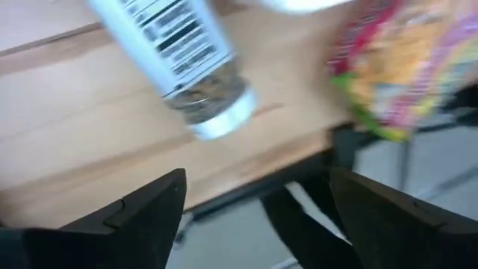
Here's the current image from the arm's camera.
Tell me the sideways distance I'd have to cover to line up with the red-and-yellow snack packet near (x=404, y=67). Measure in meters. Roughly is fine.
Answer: right 0.09 meters
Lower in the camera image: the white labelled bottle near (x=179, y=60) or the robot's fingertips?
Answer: the robot's fingertips
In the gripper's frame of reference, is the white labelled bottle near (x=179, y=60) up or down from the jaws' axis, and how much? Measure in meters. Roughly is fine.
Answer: up 0.05 meters
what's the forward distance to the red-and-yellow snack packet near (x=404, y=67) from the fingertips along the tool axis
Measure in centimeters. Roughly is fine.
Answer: 6 centimeters
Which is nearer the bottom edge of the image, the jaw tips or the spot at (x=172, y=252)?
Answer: the spot at (x=172, y=252)
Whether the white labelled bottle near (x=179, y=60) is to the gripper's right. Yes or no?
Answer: no
